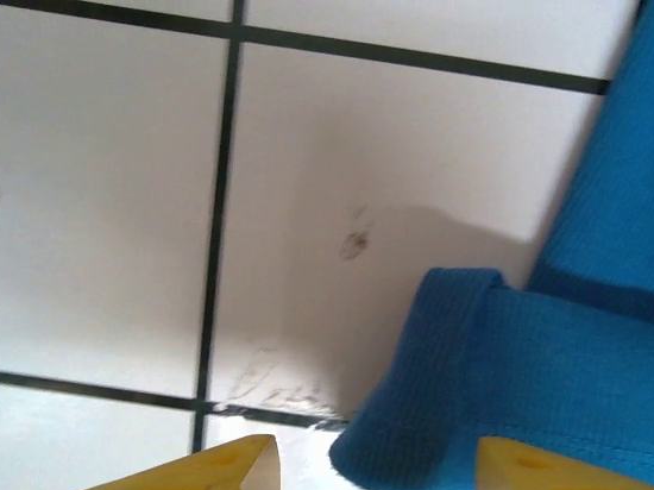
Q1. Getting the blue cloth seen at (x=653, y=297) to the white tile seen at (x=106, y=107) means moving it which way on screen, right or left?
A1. Left

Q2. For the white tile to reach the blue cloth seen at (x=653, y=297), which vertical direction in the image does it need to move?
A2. Down

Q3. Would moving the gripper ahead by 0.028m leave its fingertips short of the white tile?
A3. Yes

